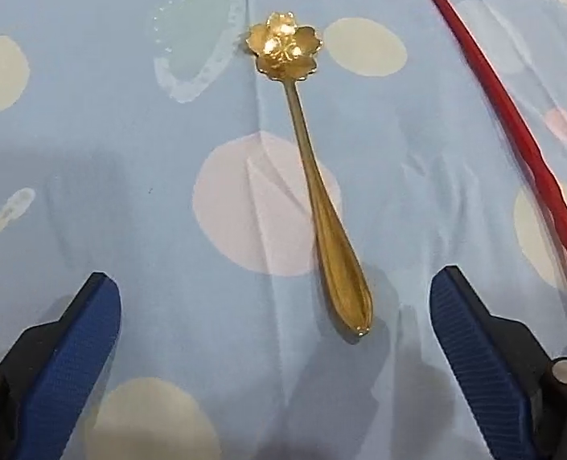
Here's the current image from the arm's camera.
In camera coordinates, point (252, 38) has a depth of 177 mm.
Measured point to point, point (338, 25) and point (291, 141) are 66 mm apart.
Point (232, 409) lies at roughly 120 mm from the camera.
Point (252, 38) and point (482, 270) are 118 mm apart.
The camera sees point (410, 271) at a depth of 146 mm.
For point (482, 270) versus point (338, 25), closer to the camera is point (482, 270).
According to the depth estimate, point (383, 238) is 150 mm from the camera.
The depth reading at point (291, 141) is 161 mm.
